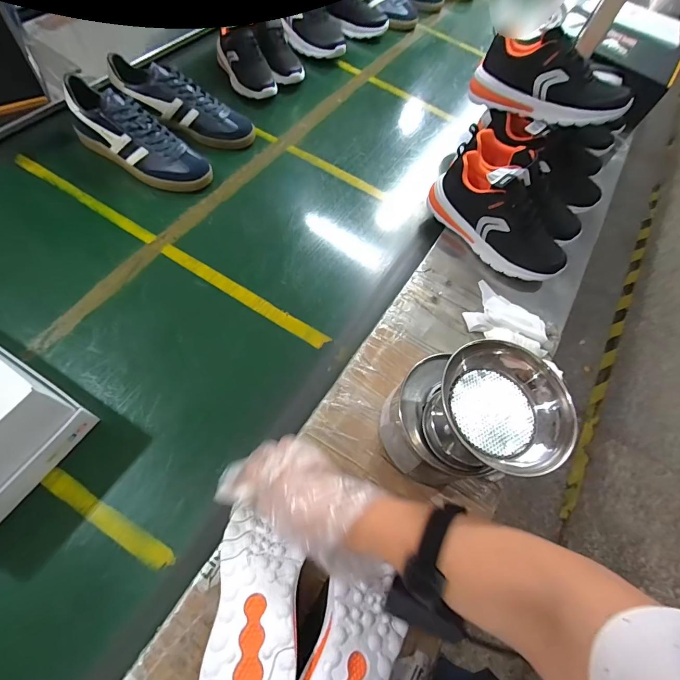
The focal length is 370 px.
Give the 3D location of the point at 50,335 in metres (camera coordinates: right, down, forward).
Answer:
(-0.432, -0.007, 0.548)

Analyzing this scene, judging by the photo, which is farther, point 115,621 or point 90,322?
point 90,322

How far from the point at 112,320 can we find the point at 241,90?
0.649 m

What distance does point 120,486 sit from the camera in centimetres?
46.3

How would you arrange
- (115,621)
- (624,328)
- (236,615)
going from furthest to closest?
(624,328)
(115,621)
(236,615)

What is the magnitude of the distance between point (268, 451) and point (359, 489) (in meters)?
0.111

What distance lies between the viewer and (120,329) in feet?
1.833

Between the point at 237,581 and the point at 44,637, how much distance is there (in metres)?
0.256

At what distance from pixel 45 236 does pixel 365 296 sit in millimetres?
748

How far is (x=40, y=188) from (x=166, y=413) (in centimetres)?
65.1

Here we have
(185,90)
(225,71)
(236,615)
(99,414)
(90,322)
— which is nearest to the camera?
(236,615)

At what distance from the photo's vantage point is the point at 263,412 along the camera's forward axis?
1.756ft

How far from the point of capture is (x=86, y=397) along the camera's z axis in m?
0.506

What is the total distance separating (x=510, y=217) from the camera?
24.66 inches

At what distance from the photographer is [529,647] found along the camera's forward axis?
0.842 ft

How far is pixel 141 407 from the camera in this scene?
510 mm

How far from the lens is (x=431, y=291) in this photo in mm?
636

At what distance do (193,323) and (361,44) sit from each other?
104.0cm

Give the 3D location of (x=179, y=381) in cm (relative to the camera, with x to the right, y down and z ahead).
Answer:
(-23.4, 6.1, 53.5)

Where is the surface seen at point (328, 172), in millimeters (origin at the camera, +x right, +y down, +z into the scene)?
(-24, -356, 783)

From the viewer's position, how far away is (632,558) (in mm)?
1280

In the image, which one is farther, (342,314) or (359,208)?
(359,208)

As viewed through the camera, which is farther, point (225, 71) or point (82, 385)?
point (225, 71)
